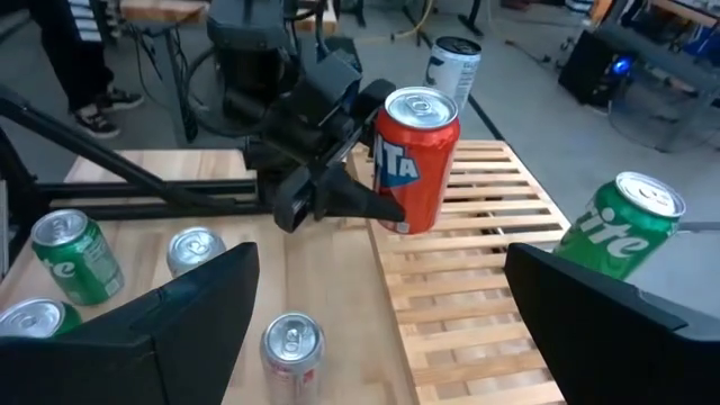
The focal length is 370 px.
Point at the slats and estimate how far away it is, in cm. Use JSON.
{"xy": [473, 270], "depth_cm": 38.5}
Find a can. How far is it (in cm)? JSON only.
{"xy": [416, 152], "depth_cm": 27.2}
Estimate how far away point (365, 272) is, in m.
0.568
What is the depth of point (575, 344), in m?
0.079
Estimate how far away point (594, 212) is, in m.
0.323
